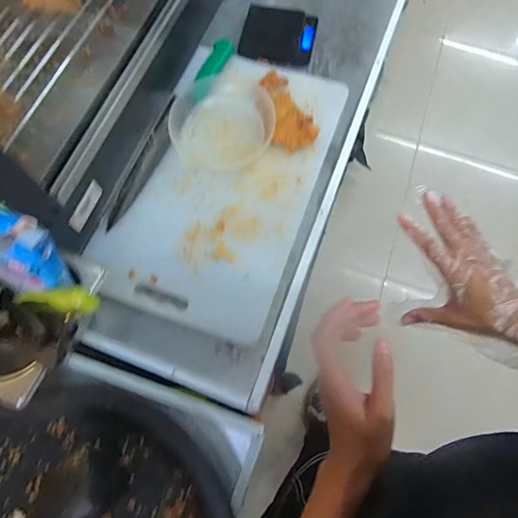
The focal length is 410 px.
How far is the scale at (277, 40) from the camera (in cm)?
71.6
